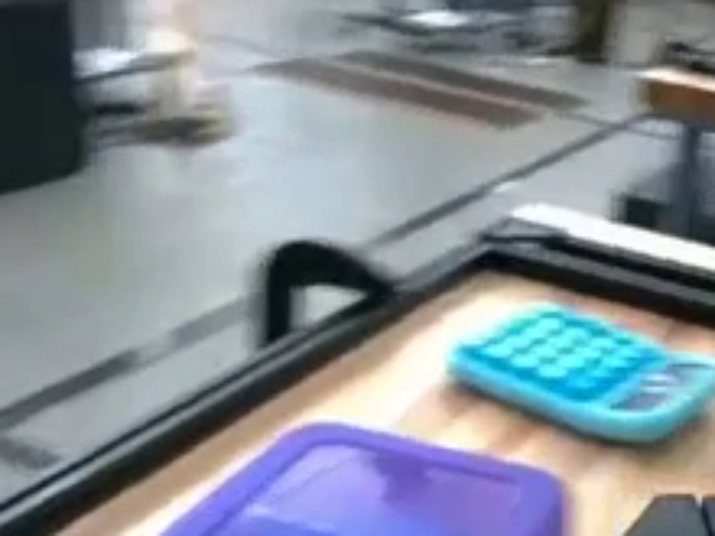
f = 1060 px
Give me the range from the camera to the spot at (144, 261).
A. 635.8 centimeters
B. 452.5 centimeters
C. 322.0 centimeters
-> C
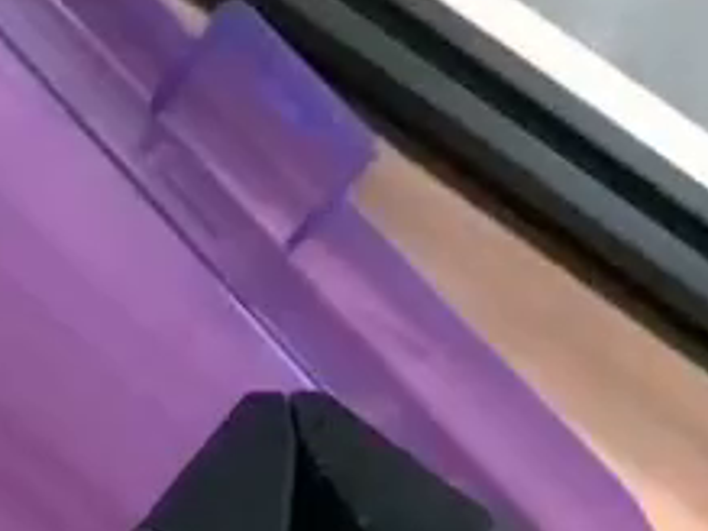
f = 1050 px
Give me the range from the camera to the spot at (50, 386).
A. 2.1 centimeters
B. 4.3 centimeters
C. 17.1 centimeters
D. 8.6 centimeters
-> C
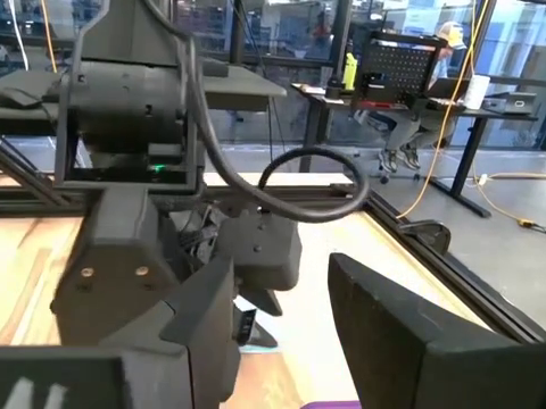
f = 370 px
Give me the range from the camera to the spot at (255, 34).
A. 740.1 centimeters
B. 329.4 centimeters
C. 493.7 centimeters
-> B
